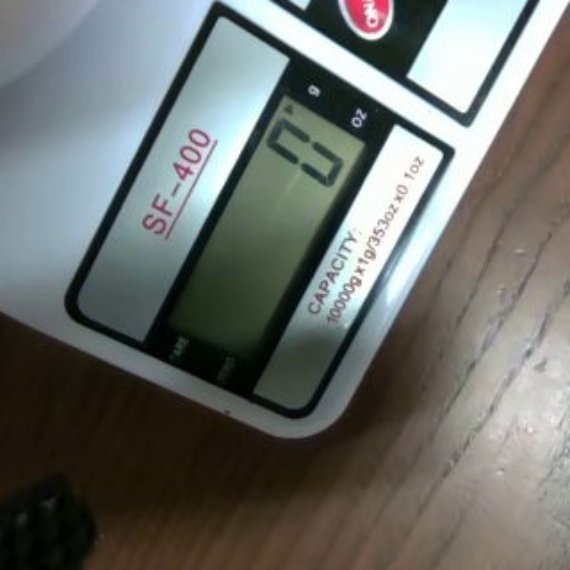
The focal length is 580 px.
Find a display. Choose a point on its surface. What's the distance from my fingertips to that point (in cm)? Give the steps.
Where the fingertips would meet: pixel (359, 517), depth ≈ 9.5 cm
Display: pixel (303, 157), depth ≈ 11.9 cm
Forward = object depth - fingertip depth = 11.9 - 9.5 = 2.4 cm
Right of the fingertips ≈ -1.2 cm
Down from the fingertips ≈ -6.6 cm
Distance = √(forward² + right² + down²) = √(2.4² + (-1.2)² + (-6.6)²) = 7.1 cm
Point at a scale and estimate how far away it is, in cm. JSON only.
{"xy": [186, 202], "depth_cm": 11.6}
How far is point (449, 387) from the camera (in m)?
0.147
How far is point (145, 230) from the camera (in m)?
0.115
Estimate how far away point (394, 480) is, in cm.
14.9
